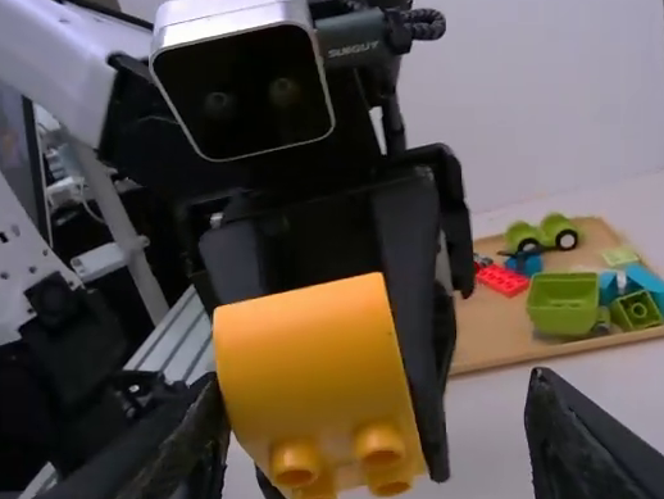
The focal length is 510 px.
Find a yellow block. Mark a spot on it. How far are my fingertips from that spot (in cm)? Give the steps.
Where the fingertips would meet: pixel (379, 397), depth ≈ 9.5 cm
Yellow block: pixel (307, 359), depth ≈ 8.4 cm
Forward = object depth - fingertip depth = 8.4 - 9.5 = -1.1 cm
Right of the fingertips ≈ -1.2 cm
Down from the fingertips ≈ -1.0 cm
Total distance = √(forward² + right² + down²) = √((-1.1)² + (-1.2)² + (-1.0)²) = 1.9 cm
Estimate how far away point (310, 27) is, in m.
0.129
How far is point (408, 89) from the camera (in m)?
0.773
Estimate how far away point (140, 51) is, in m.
0.255
